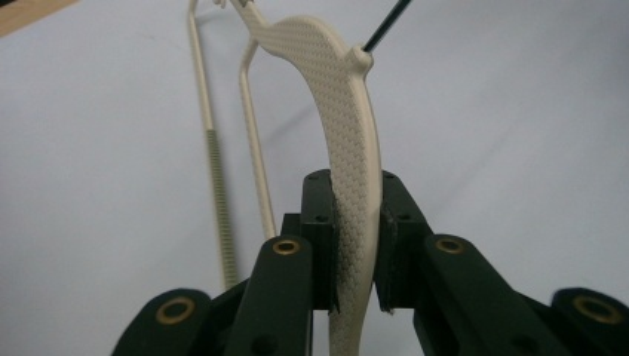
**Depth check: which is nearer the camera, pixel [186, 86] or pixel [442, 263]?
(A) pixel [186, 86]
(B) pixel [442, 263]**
B

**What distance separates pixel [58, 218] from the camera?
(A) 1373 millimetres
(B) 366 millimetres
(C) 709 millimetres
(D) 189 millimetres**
D

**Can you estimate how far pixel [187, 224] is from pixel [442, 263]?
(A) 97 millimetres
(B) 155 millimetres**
B

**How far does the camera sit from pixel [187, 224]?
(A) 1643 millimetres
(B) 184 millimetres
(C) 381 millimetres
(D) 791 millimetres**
B

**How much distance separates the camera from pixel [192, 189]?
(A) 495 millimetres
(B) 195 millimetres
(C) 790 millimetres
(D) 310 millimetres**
B

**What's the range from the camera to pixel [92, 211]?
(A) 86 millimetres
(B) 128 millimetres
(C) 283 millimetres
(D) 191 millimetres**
D

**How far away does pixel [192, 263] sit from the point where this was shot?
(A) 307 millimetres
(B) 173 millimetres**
B

